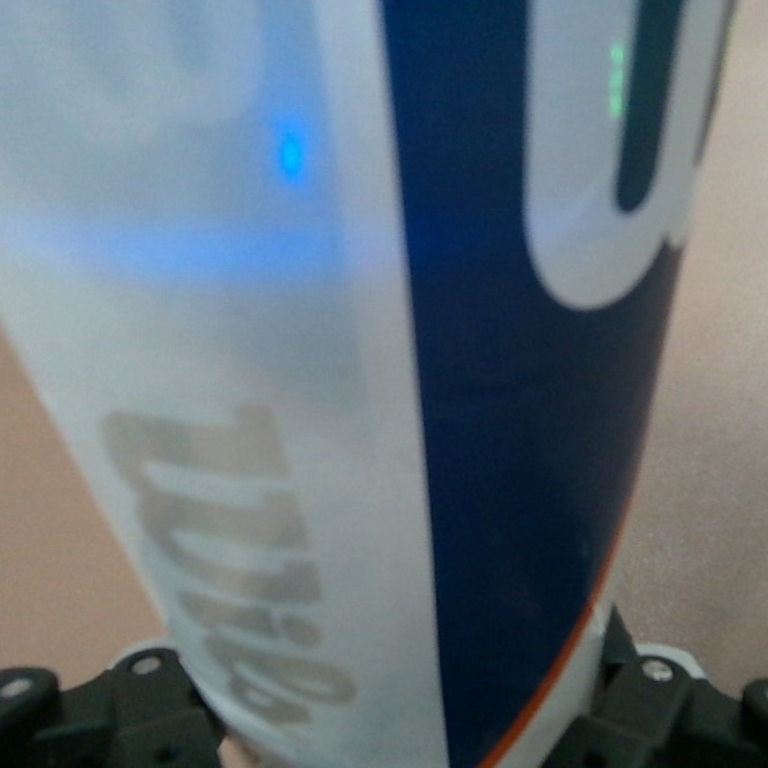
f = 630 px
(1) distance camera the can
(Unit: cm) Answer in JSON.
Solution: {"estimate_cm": 6.0}
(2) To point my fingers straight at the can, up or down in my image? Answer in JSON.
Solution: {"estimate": "up"}
